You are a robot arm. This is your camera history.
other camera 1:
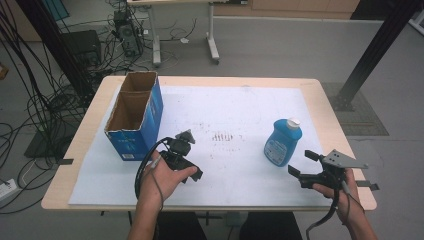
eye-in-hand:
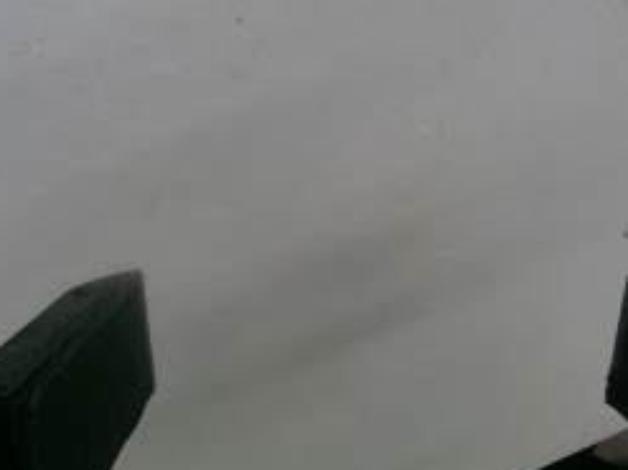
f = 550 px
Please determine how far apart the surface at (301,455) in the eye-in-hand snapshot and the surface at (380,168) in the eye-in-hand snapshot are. 3.4 inches
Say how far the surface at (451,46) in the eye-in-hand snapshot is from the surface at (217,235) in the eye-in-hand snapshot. 3.3 inches
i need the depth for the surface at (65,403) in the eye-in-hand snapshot 2.7 inches
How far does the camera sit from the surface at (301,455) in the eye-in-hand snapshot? 6.2 inches
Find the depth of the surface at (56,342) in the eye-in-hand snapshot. 2.9 inches
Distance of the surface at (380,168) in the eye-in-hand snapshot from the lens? 6.1 inches
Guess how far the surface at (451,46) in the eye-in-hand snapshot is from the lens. 6.1 inches
